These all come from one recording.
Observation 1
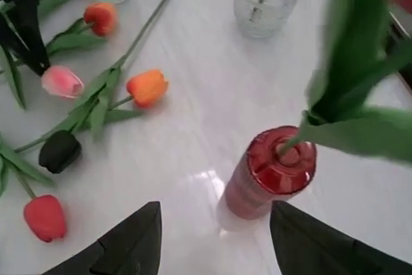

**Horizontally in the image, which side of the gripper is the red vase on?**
right

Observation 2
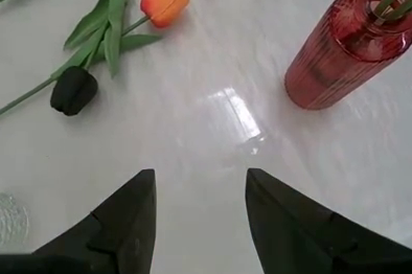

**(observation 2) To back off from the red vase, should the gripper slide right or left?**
left

